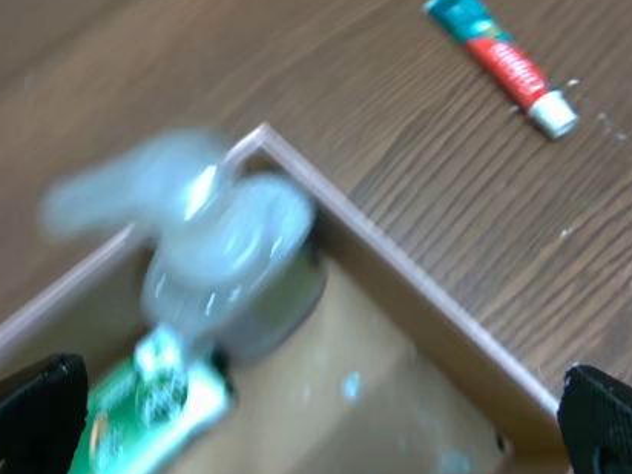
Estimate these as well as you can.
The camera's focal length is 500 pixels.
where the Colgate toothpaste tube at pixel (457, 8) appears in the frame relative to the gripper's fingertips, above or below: Above.
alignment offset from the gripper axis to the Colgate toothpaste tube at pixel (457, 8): Right 0.102 metres and up 0.042 metres.
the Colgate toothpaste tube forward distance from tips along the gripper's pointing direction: 0.326 metres.
